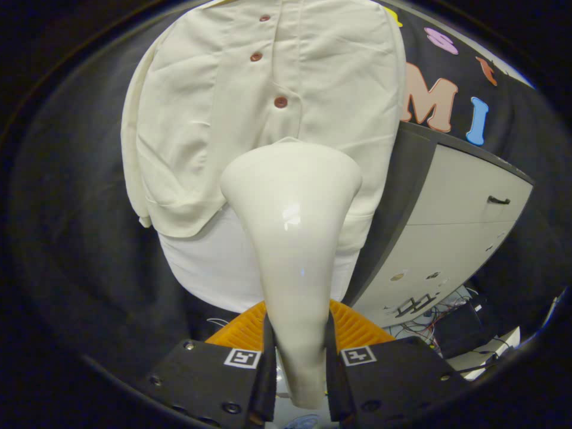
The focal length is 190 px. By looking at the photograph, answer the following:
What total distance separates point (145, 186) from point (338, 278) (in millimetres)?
346

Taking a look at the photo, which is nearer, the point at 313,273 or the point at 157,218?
the point at 313,273

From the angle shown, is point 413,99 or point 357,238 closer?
point 357,238

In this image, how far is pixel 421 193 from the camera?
0.680ft

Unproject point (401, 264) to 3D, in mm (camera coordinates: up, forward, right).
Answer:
(-116, 322, 229)

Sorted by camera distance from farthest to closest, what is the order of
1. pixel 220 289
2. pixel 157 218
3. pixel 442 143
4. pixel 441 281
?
pixel 441 281 > pixel 220 289 > pixel 157 218 > pixel 442 143

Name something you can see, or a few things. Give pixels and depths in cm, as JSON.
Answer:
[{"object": "shirt", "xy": [226, 118], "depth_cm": 17.5}, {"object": "steamer", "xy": [292, 238], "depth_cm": 10.4}]

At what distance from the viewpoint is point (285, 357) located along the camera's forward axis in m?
0.090

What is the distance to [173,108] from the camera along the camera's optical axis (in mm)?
160

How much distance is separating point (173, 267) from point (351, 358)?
0.349 metres

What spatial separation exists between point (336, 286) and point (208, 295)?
0.250 m

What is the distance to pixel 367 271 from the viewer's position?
0.337m

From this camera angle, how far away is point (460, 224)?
254mm

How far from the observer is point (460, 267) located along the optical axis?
38.4 cm

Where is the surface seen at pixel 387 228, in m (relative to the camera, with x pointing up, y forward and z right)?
(-0.024, 0.266, 0.156)

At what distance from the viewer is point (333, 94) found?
160mm

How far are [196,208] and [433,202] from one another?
329mm

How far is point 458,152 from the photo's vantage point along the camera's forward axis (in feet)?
0.526
